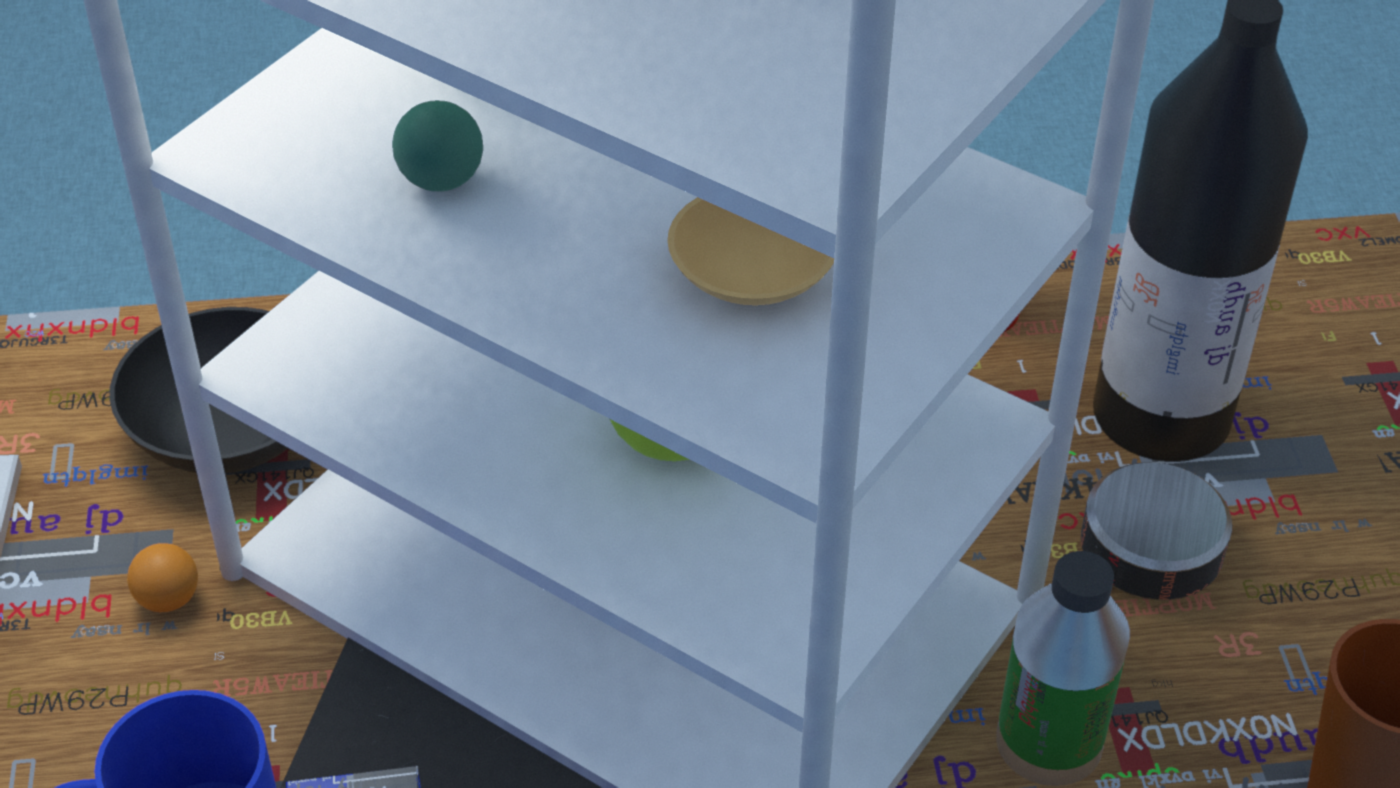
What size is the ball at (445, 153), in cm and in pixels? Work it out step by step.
Actual size: about 4.2 cm
Edges: (405, 113), (469, 177)
Size in pixels = sqrt((469 - 405)^2 + (177 - 113)^2) = 91 px
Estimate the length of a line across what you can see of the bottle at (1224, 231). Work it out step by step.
Actual size: about 8.5 cm
Edges: (1130, 213), (1279, 242)
Size in pixels = sqrt((1279 - 1130)^2 + (242 - 213)^2) = 152 px
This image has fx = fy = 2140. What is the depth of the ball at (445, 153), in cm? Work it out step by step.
Distance from the camera = focal length * actual size / size in pixels = 2140 * 4.2 / 91 = 98.8 cm
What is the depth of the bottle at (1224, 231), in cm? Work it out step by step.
Distance from the camera = focal length * actual size / size in pixels = 2140 * 8.5 / 152 = 119.7 cm
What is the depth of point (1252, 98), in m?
1.158
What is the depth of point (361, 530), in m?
1.278
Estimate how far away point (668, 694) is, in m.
1.195
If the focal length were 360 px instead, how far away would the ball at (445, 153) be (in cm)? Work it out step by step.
Distance from the camera = focal length * actual size / size in pixels = 360 * 4.2 / 91 = 16.6 cm
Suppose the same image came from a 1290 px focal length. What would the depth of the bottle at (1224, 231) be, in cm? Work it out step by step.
Distance from the camera = focal length * actual size / size in pixels = 1290 * 8.5 / 152 = 72.1 cm
